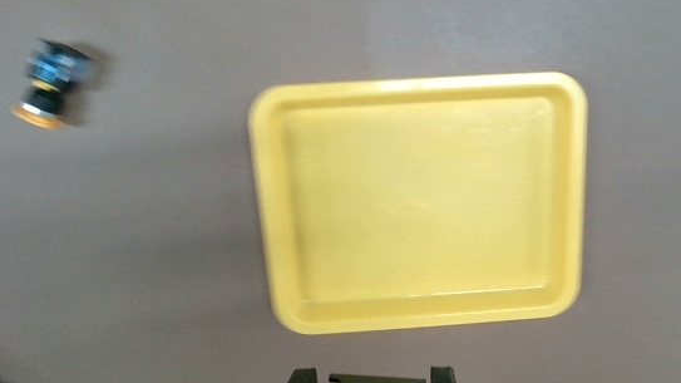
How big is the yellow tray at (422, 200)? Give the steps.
Actual size ≈ 33.4 cm
Edge pixels: (261, 212), (582, 194)
Size in pixels = √((582 − 261)² + (212 − 194)²) = 322 px
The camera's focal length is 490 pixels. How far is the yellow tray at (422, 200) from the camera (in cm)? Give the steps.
Distance from the camera = focal length × actual size ÷ size in pixels = 490 × 33.4 ÷ 322 = 50.8 cm
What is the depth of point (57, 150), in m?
0.50
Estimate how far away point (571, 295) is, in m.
0.54
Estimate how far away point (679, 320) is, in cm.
57.9
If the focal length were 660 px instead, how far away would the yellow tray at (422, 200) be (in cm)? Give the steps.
Distance from the camera = focal length × actual size ÷ size in pixels = 660 × 33.4 ÷ 322 = 68.5 cm
